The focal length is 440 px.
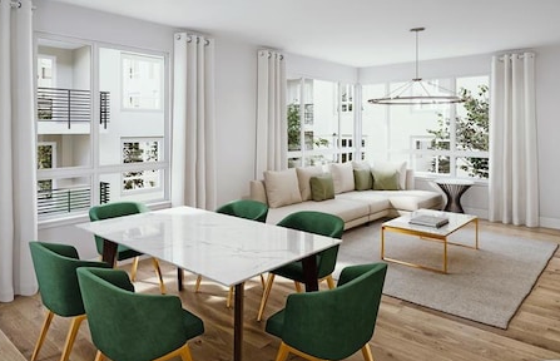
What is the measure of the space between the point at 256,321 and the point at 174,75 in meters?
3.04

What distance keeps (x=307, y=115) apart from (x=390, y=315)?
447 centimetres

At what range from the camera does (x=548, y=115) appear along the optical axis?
6469mm

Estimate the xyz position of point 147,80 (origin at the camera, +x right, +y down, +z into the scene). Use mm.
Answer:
(-1604, -1196, 5241)

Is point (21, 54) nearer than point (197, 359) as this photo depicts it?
No

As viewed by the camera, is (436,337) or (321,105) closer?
(436,337)

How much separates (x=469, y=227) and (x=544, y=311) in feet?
9.88

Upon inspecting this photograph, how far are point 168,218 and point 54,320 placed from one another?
113 cm

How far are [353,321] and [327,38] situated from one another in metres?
4.45

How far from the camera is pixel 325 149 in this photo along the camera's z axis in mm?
7724

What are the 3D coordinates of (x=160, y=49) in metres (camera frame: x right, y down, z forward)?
(-1.35, -1.47, 4.93)

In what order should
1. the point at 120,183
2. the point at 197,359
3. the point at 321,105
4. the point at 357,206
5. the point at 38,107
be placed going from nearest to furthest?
the point at 197,359 → the point at 38,107 → the point at 120,183 → the point at 357,206 → the point at 321,105

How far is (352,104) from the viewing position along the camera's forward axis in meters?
8.44

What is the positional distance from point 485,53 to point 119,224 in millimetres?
6164

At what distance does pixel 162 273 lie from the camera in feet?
14.0

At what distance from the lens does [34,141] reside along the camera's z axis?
12.4ft

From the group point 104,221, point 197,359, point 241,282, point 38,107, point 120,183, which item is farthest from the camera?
point 120,183

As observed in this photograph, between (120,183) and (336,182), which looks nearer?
(120,183)

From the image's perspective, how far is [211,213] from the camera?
3673 mm

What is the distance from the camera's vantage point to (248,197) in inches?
235

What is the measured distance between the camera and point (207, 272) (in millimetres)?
2107

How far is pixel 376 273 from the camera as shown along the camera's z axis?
2013 mm

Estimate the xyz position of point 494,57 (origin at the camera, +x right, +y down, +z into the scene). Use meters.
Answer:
(3.19, -1.83, 6.74)
